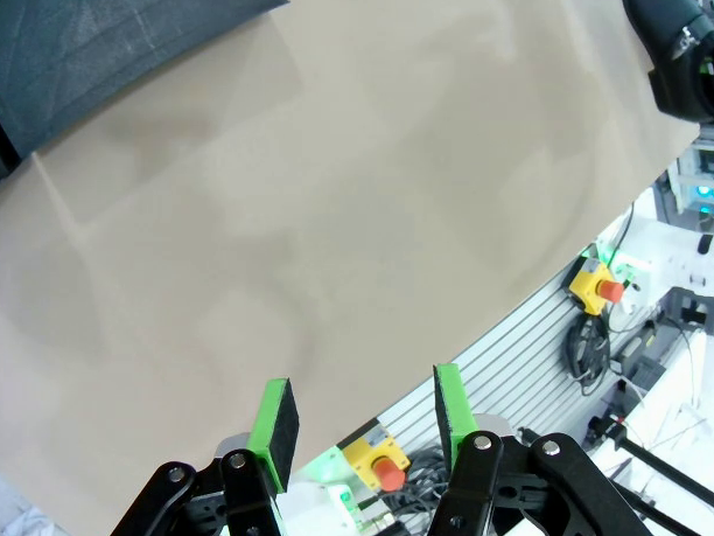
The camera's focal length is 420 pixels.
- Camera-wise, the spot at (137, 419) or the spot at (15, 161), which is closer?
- The spot at (15, 161).
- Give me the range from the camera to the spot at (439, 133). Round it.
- 0.39 metres.
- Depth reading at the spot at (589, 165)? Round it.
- 0.49 metres.
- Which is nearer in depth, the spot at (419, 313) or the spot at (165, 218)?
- The spot at (165, 218).
